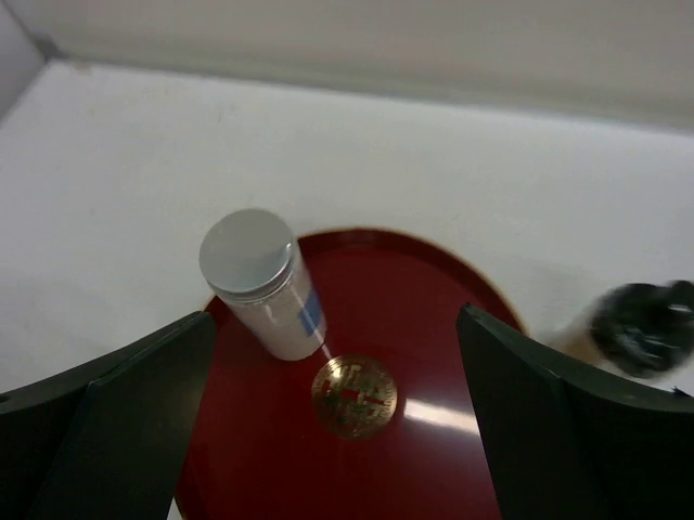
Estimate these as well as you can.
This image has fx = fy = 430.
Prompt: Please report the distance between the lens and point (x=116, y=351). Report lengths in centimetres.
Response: 10.5 centimetres.

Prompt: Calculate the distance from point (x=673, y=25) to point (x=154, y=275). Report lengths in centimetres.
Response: 53.1 centimetres.

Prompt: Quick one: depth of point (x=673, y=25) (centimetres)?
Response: 37.8 centimetres.

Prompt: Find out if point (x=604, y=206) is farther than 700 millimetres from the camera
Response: No.

